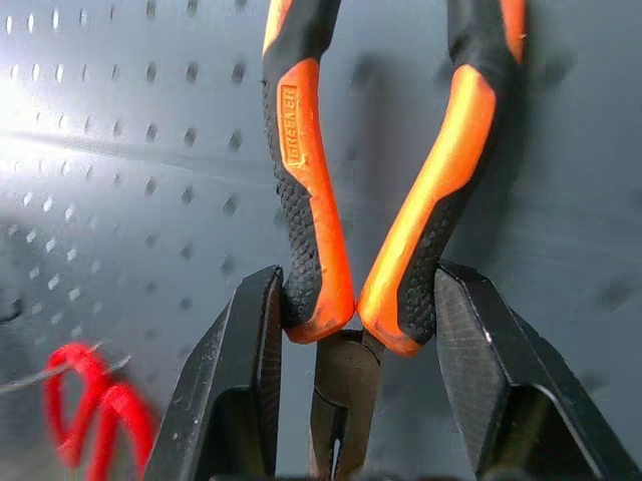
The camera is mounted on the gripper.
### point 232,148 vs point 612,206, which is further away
point 232,148

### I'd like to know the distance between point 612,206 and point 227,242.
4.7 in

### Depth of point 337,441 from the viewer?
3.6 in

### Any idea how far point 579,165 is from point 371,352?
2.6 in

